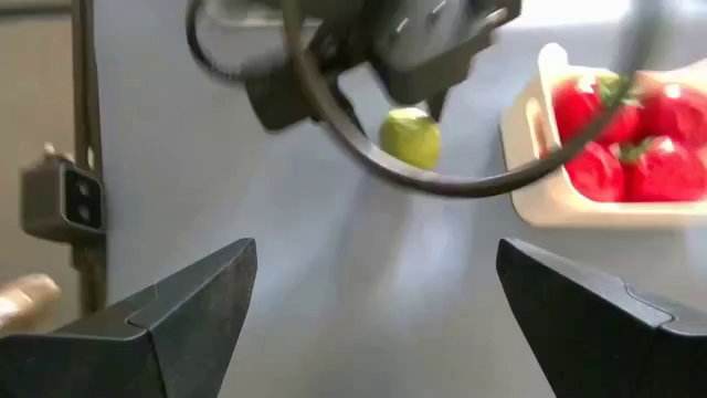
Q1. Work out how far the spot at 441,372 is from the camera's viewpoint.
A1. Around 277 millimeters

Q2. Is the spot at 499,129 less than 200 millimeters out from the lens? (Y/N)
A2. N

Q3. Estimate the camera's range to the spot at 634,376.
A3. Around 62 millimeters

Q4. Does the spot at 49,180 or the spot at 168,261 sit farther from the camera?
A4. The spot at 168,261

Q5. please estimate depth for the spot at 426,266
A5. Around 300 millimeters

Q6. I'd like the distance from the camera to the spot at 354,257.
A6. Around 297 millimeters

